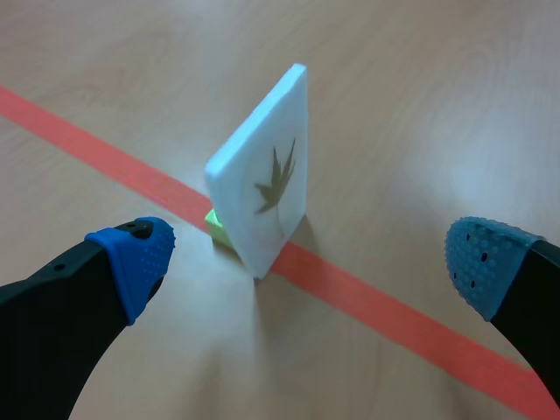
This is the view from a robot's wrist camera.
### distance camera the card near column 267, row 187
0.128 m

### What's the camera's distance to the point at column 444, row 273?
0.175 m

### Using depth, how far is the card near column 267, row 187 from the point at column 319, row 276?
0.066 m

